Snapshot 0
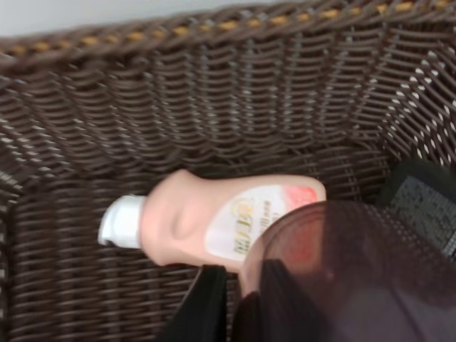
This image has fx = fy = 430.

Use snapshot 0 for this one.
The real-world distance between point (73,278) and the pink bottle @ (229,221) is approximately 10 cm.
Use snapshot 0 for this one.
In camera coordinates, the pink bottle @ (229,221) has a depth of 22 cm.
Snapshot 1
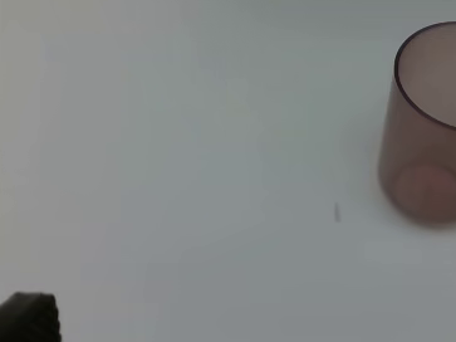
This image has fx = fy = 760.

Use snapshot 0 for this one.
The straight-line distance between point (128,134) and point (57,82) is 5 cm.
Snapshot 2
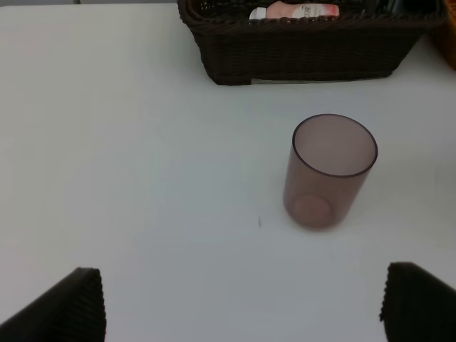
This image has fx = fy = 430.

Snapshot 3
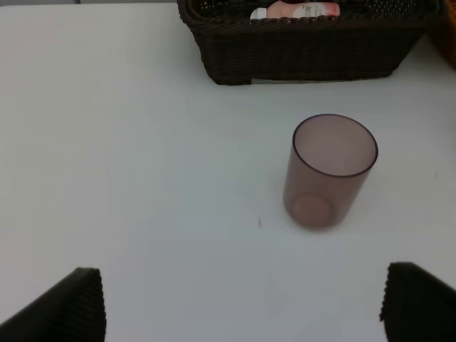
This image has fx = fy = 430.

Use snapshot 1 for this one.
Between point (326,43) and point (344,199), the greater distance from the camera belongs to point (326,43).
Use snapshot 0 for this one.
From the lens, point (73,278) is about 24 cm away.
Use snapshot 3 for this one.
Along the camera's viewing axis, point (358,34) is 47 cm out.
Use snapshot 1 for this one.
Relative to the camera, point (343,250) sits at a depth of 40 cm.
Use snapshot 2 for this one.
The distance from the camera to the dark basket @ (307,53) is 49 cm.
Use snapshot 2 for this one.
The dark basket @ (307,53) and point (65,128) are 28 cm apart.
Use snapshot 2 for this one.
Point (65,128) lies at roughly 48 cm from the camera.
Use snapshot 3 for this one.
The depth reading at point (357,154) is 37 cm.
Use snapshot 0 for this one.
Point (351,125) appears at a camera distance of 26 cm.
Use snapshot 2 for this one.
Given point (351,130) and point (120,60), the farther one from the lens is point (120,60).
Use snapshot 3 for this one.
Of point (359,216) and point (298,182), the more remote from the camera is point (359,216).
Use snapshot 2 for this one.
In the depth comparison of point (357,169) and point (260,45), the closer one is point (357,169).
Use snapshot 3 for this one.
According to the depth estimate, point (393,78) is 55 cm from the camera.
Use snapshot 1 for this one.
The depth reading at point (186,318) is 38 cm.
